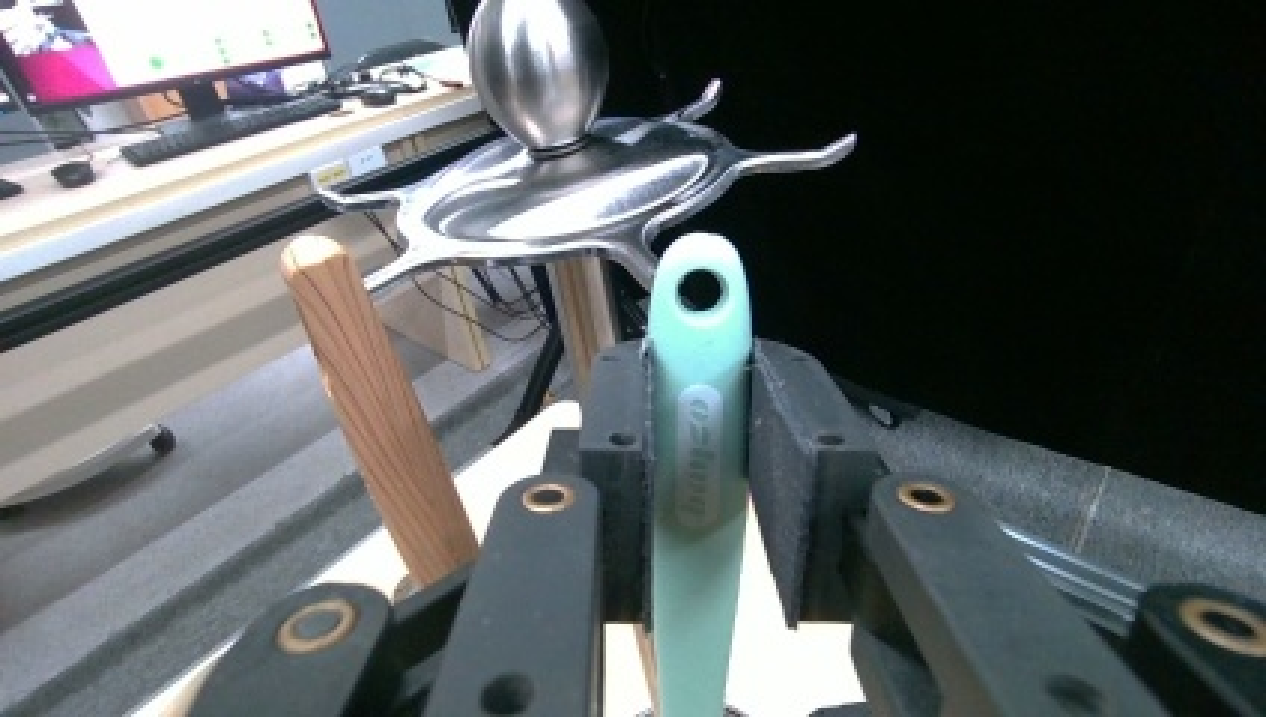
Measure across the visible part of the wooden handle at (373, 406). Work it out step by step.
Real size ≈ 1.7 cm
Endpoints: (340, 421), (414, 388)
Size in pixels = √((414 - 340)² + (421 - 388)²) = 81 px
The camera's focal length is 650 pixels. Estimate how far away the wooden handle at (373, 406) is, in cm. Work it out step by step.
Distance from the camera = focal length · real size / size in pixels = 650 · 1.7 / 81 = 13.6 cm
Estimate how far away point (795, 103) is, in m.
1.11
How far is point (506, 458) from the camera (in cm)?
64.9
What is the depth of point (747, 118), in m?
1.18
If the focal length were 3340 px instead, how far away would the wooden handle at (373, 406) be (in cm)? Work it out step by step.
Distance from the camera = focal length · real size / size in pixels = 3340 · 1.7 / 81 = 70.1 cm
